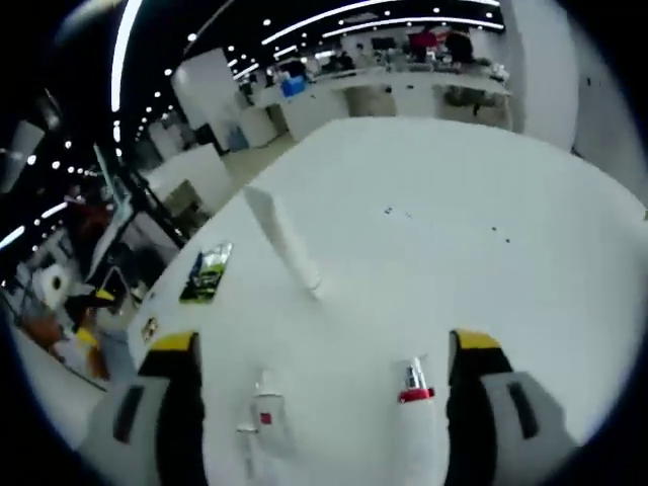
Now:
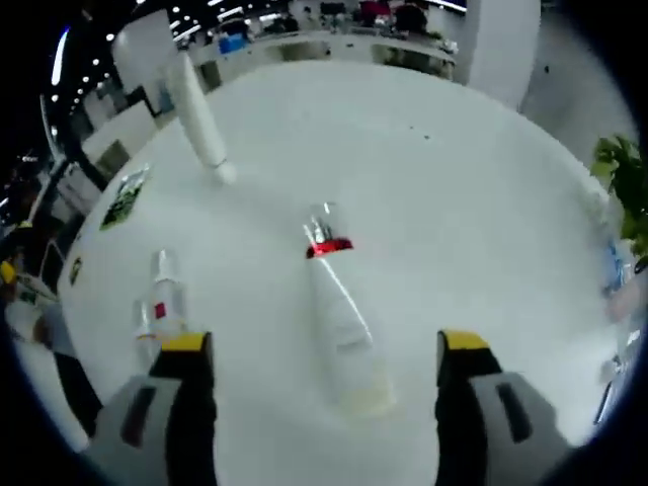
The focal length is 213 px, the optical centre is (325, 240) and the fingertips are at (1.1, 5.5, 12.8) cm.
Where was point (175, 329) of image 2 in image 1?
[281, 434]
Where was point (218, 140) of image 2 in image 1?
[311, 268]
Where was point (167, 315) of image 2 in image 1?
[273, 423]
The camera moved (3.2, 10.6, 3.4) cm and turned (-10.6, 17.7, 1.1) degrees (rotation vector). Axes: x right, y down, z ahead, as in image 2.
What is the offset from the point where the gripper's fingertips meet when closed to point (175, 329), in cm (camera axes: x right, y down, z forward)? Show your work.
Same point in image 1: (281, 434)
Lens distortion: too large to triangulate
Depth by eye ≈ 13.5 cm
Right of the camera ≈ -12.7 cm
Down from the camera ≈ 7.5 cm
From the fingertips = (right, down, depth) - fingertips = (-12.7, 7.5, 13.5) - (1.1, 5.5, 12.8) = (-13.8, 2.0, 0.7) cm
Is that point where the fingertips would close? no
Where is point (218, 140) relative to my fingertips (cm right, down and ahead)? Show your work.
Same point in image 1: (311, 268)
Lens distortion: too large to triangulate
Depth by eye ≈ 20.5 cm
Right of the camera ≈ -12.5 cm
Down from the camera ≈ -11.7 cm
From the fingertips = (right, down, depth) - fingertips = (-12.5, -11.7, 20.5) - (1.1, 5.5, 12.8) = (-13.6, -17.2, 7.7) cm
Is that point where the fingertips would close? no
